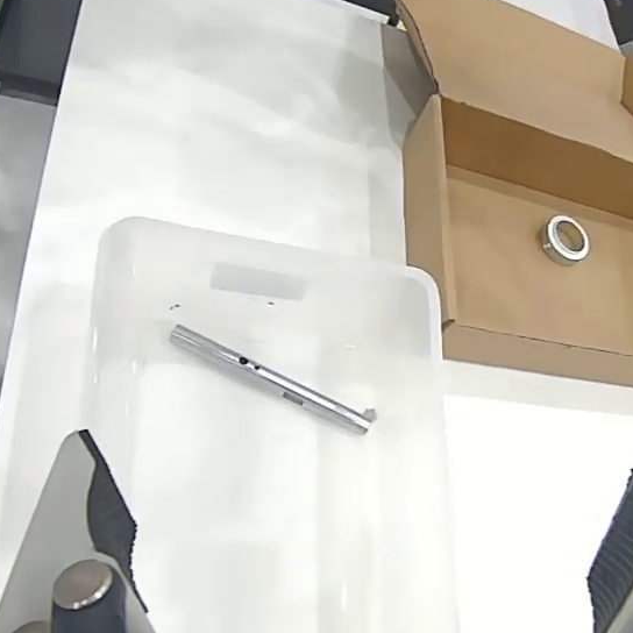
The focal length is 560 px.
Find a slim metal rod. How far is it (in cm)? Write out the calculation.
Position in the image: (274, 378)
Edges: (171, 333), (370, 425)
Size in pixels = √((370 − 171)² + (425 − 333)²) = 219 px
Real size ≈ 15.2 cm
Depth = focal length × real size ÷ size in pixels = 560 × 15.2 ÷ 219 = 38.9 cm
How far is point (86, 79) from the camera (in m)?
0.425
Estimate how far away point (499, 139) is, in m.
0.527
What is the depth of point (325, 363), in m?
0.426
